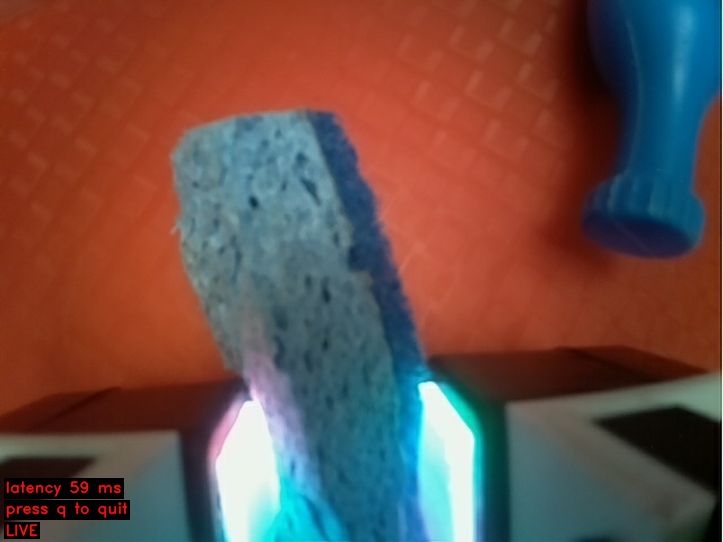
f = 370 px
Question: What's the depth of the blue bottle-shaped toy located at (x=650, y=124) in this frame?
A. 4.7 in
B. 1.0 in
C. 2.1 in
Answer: C

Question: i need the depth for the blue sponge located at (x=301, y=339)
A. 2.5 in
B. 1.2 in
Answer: A

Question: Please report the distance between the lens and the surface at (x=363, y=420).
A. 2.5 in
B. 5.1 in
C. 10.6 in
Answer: A

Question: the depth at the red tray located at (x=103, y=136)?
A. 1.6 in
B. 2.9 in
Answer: B

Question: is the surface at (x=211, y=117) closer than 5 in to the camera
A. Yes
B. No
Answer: A

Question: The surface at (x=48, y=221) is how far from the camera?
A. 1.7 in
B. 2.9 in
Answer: B

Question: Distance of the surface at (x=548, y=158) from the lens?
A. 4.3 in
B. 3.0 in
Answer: B

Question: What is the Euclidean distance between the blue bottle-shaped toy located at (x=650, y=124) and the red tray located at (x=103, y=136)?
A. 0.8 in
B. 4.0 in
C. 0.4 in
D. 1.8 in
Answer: B

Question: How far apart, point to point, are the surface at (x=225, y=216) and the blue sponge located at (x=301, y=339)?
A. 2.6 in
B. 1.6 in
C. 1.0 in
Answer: C

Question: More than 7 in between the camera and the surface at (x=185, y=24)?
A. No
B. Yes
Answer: A

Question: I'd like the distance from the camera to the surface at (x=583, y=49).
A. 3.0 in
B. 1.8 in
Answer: A

